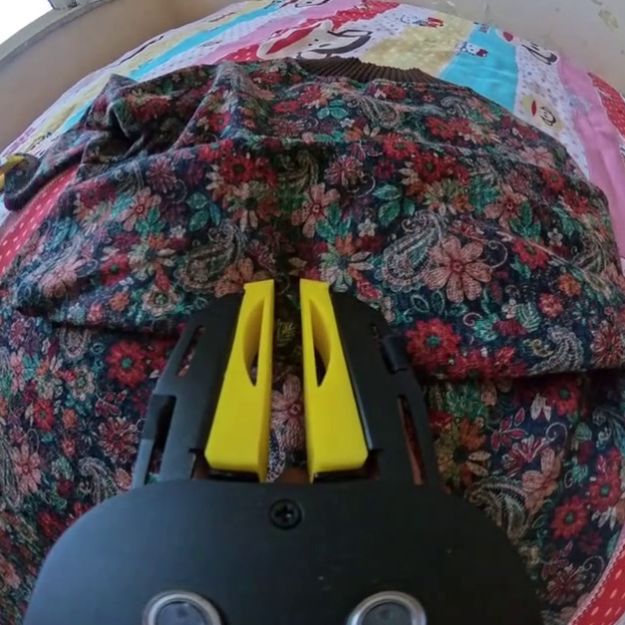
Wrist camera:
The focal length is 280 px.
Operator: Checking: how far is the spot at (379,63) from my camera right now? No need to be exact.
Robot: Roughly 11 inches.
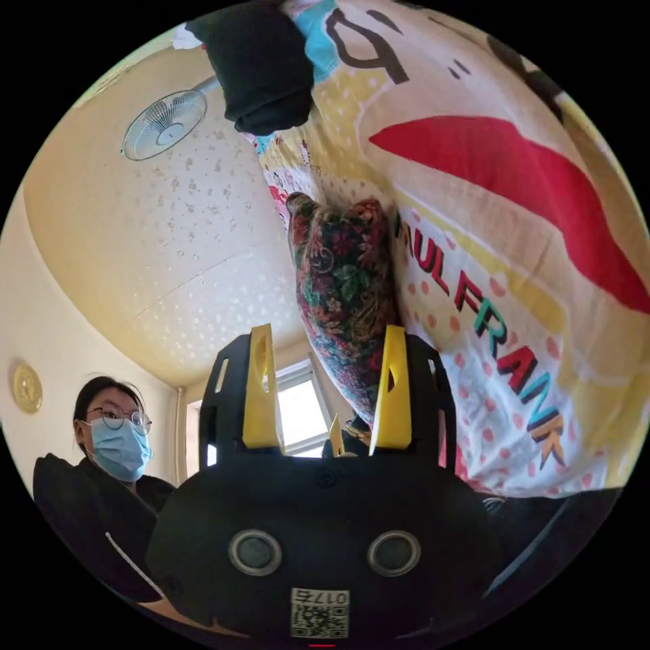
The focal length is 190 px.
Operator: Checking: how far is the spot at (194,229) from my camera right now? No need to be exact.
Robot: Roughly 39 inches.
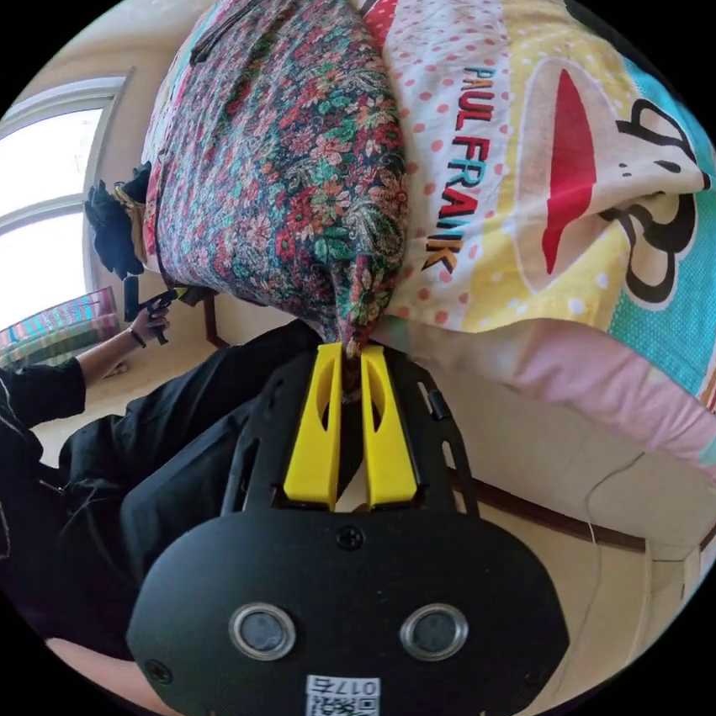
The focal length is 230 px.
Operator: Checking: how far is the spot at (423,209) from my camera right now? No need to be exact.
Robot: Roughly 5 inches.
